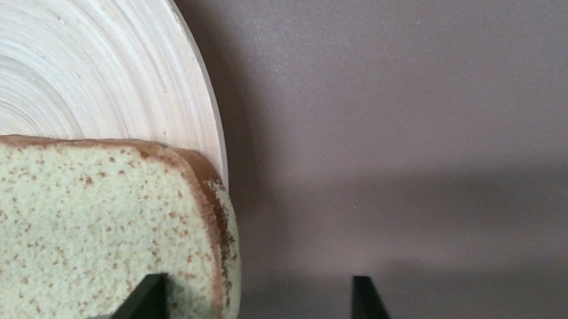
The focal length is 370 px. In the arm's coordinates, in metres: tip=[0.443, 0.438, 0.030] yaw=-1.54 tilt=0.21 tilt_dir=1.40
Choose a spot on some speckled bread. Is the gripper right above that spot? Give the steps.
Speckled bread: at (91, 228)
Where the gripper would land: (276, 263)
Gap right in the image ≈ -0.075 m
Gap up in the image ≈ 0.026 m
Image right, in the arm's axes = (cos(yaw), sin(yaw)) = (cos(-1.54), sin(-1.54)) = (0.031, -1.000)
Image up, in the arm's axes = (-sin(yaw), cos(yaw)) = (1.000, 0.031)
Move = gap right × image right + gap up × image up = -0.075 × (0.031, -1.000) + 0.026 × (1.000, 0.031) = (0.024, 0.076) m
Goal = tip + move = (0.443, 0.438) + (0.024, 0.076) = (0.467, 0.514) m
Distance to move = √(0.024² + 0.076²) = 0.080 m
Lined up (within 0.02 m)? 0.080 ≥ 0.02, so no
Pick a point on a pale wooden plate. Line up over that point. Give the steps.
Pale wooden plate: at (72, 36)
Where the gripper would land: (276, 263)
Gap right in the image ≈ -0.096 m
Gap up in the image ≈ 0.116 m
Image right, in the arm's axes = (cos(yaw), sin(yaw)) = (cos(-1.54), sin(-1.54)) = (0.031, -1.000)
Image up, in the arm's axes = (-sin(yaw), cos(yaw)) = (1.000, 0.031)
Move = gap right × image right + gap up × image up = -0.096 × (0.031, -1.000) + 0.116 × (1.000, 0.031) = (0.113, 0.100) m
Goal = tip + move = (0.443, 0.438) + (0.113, 0.100) = (0.556, 0.538) m
Distance to move = √(0.113² + 0.100²) = 0.151 m
Already lined up (within 0.02 m)? 0.151 ≥ 0.02, so no
